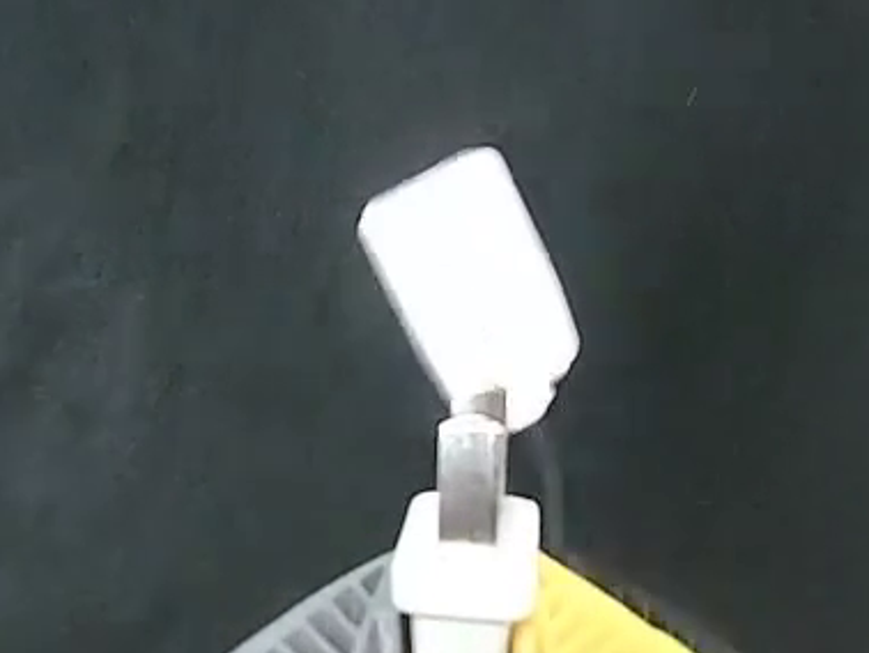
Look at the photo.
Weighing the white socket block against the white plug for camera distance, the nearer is the white plug.
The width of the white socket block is 0.036 metres.
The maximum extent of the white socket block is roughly 0.061 metres.
